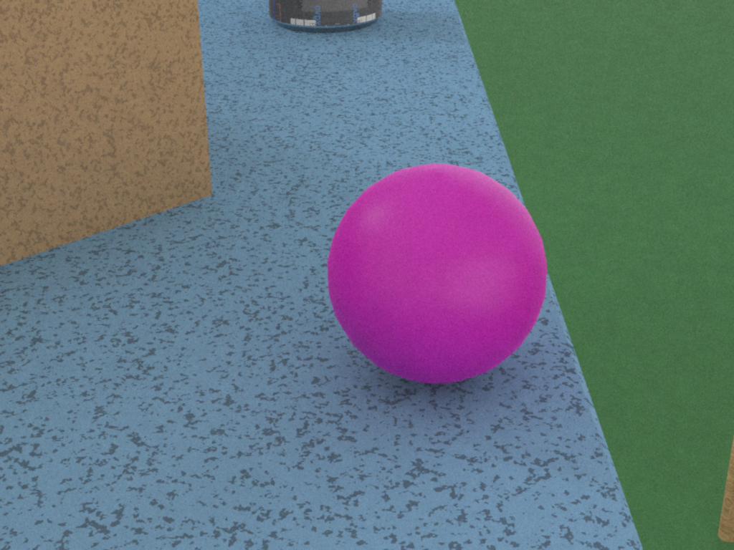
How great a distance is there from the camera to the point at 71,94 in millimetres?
364

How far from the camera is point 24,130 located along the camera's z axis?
1.168 feet

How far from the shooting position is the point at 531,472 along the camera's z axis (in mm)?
262

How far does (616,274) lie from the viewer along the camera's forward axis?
2.422m

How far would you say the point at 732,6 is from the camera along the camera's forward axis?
4695 mm

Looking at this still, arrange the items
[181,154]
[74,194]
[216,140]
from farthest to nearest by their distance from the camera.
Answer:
1. [216,140]
2. [181,154]
3. [74,194]

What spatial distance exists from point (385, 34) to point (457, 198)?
0.383 metres

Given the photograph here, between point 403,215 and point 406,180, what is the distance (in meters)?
0.012

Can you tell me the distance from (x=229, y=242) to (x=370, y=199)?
0.112 m

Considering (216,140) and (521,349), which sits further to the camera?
(216,140)

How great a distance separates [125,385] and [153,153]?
12.1cm

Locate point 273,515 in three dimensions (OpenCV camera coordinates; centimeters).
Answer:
(-2.1, 5.3, 24.8)

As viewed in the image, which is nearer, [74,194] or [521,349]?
[521,349]

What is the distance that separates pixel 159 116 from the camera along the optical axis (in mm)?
391

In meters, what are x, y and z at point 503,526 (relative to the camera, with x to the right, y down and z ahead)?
(0.030, 0.055, 0.244)

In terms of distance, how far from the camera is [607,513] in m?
0.248

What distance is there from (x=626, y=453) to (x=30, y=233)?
1.582 metres

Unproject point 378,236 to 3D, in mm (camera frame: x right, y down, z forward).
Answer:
(3, -9, 270)

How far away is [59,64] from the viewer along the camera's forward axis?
357mm

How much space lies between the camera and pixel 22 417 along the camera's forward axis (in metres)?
0.284

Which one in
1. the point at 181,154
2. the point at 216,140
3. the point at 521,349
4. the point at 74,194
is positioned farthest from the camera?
the point at 216,140

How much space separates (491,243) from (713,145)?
3.058 metres

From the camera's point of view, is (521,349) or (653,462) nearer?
(521,349)
